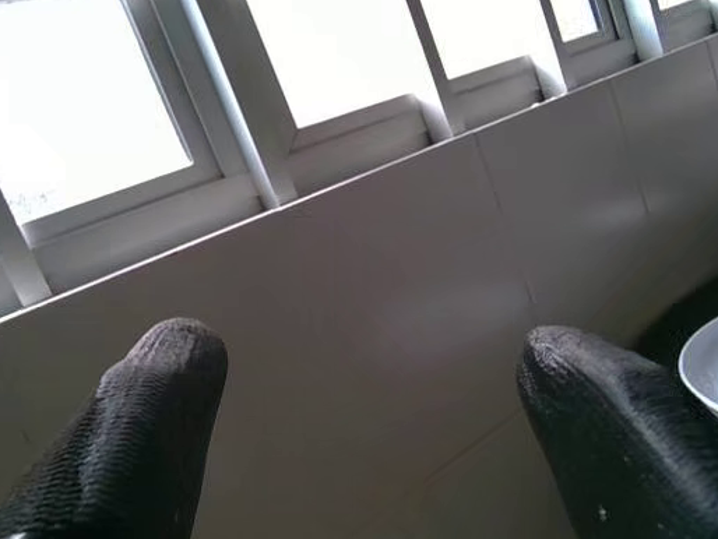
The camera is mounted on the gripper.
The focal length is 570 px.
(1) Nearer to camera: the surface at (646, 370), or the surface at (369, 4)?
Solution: the surface at (646, 370)
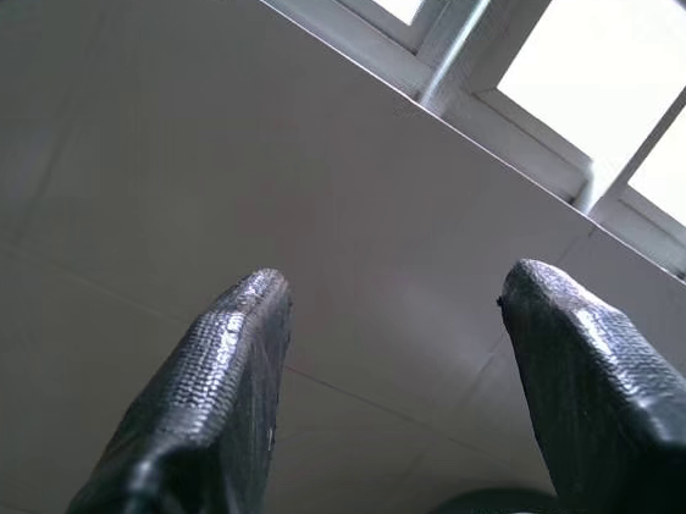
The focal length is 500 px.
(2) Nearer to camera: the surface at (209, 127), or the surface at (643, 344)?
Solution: the surface at (643, 344)
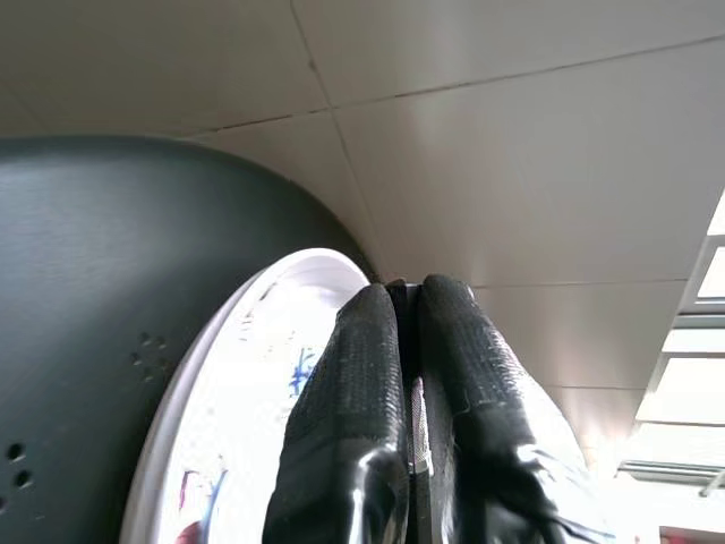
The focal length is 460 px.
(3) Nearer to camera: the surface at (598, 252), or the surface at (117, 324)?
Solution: the surface at (117, 324)
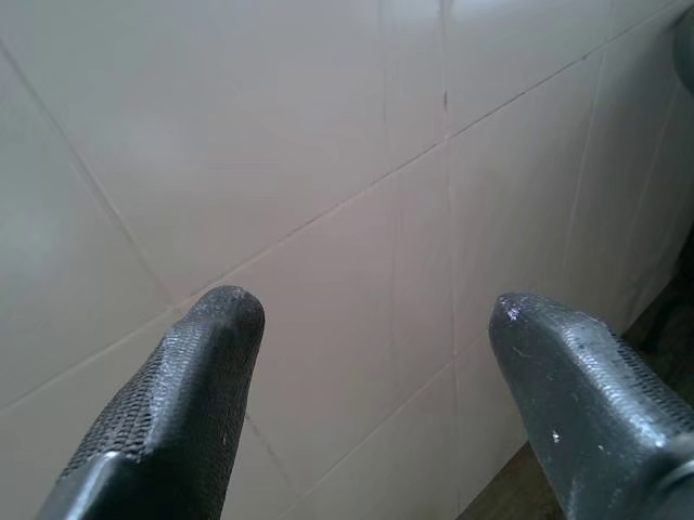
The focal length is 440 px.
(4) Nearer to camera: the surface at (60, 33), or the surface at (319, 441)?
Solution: the surface at (60, 33)
